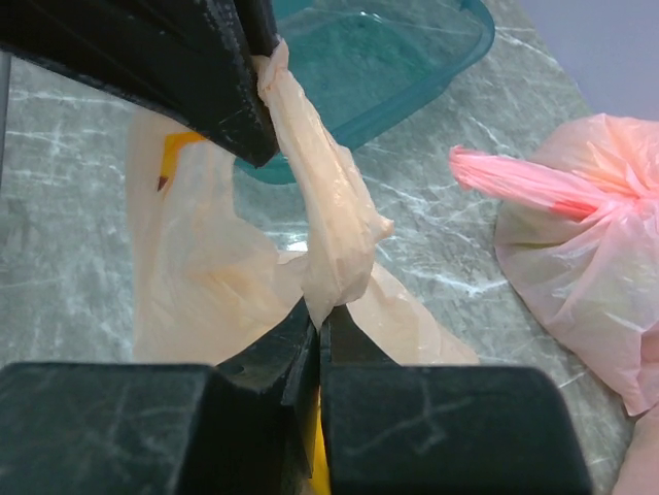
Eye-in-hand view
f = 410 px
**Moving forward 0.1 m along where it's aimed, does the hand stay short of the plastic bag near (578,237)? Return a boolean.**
True

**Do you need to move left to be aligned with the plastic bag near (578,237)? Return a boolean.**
False

